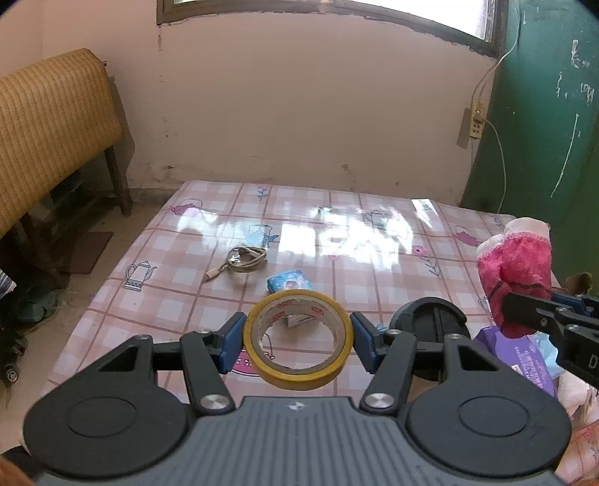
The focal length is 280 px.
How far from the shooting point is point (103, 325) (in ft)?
1.06

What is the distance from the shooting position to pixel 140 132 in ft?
3.50

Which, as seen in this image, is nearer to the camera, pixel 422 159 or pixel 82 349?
pixel 82 349

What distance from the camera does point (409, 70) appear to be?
88.2 centimetres

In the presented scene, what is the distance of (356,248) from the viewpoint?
0.49m

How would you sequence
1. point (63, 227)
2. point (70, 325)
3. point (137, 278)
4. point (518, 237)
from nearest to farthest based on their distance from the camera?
point (518, 237), point (137, 278), point (70, 325), point (63, 227)

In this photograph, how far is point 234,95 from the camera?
989 mm

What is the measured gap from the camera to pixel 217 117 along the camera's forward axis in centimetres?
104.9

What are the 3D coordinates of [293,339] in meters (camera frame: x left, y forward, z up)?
(0.007, 0.351, -0.109)

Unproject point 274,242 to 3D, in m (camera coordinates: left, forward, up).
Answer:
(0.042, 0.485, 0.022)

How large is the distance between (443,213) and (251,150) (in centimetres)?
86.6

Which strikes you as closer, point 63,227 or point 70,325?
point 70,325

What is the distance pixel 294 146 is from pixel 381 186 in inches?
17.65

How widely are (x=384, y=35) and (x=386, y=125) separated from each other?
402 millimetres

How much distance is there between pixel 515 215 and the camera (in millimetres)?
832

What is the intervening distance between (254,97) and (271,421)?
3.858 feet

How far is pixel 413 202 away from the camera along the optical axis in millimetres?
621
